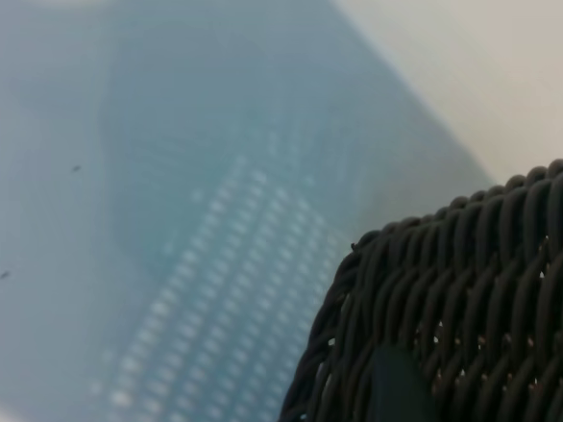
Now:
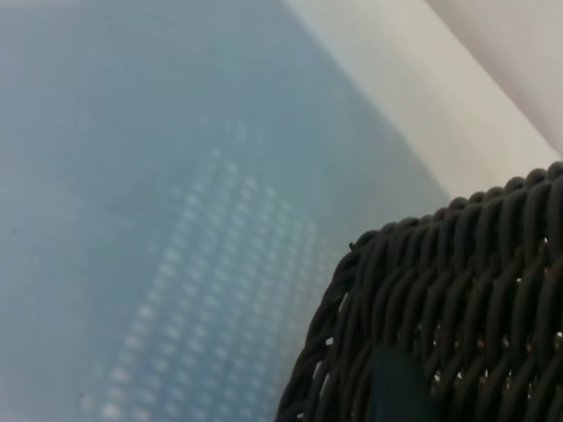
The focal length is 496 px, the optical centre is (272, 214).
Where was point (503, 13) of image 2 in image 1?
out of view
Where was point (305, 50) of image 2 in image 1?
out of view
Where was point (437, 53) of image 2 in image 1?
out of view
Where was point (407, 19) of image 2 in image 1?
out of view
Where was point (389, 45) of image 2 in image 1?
out of view
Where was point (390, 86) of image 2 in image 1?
out of view
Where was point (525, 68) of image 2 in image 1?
out of view
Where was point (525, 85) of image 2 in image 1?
out of view
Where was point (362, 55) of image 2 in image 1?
out of view
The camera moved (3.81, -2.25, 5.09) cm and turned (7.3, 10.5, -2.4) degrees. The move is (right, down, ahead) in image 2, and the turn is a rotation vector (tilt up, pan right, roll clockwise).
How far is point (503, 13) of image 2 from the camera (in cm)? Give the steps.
Match in image 1: out of view, so can't triangulate
Estimated depth ≈ 33.0 cm
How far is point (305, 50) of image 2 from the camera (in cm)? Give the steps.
Match in image 1: out of view, so can't triangulate
Estimated depth ≈ 23.4 cm
